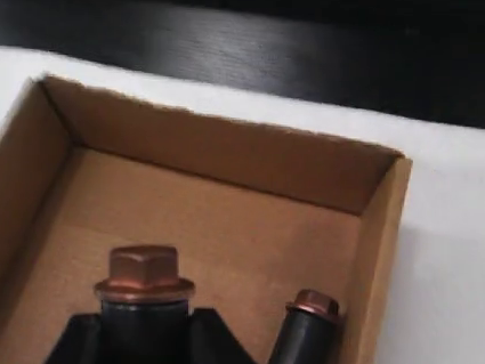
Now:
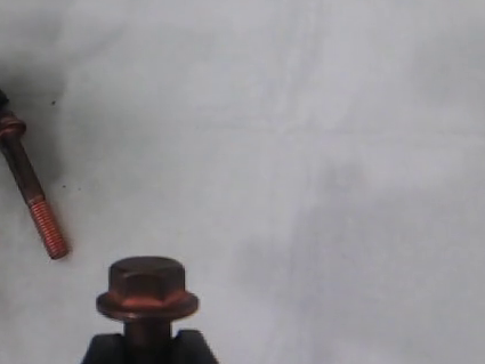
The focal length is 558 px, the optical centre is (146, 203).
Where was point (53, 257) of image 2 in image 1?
out of view
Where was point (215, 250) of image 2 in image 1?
out of view
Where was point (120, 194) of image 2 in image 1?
out of view
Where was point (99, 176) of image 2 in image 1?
out of view
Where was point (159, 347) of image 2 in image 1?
on the gripper
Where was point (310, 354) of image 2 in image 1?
out of view
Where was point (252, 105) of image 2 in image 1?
out of view
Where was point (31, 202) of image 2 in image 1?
out of view
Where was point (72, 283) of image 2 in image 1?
out of view
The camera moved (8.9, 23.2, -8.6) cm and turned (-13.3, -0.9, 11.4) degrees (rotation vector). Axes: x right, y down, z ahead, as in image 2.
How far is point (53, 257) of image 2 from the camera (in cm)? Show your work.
Same point in image 1: out of view, so can't triangulate
Depth by eye ≈ 25.2 cm
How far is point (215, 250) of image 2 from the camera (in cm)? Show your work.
Same point in image 1: out of view, so can't triangulate
Depth by eye ≈ 24.2 cm
